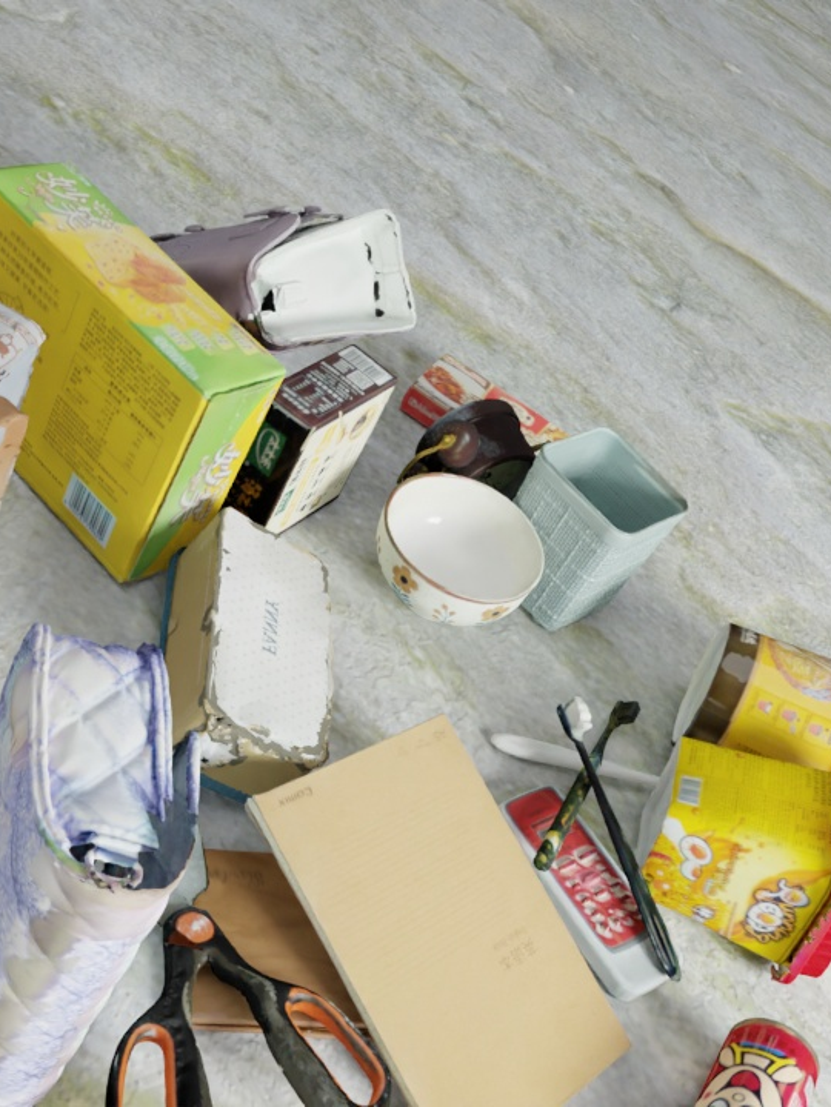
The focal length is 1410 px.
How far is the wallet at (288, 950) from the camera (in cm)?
71.6
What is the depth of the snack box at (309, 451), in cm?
91.5
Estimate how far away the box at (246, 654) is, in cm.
80.6
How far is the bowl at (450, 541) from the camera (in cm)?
94.6
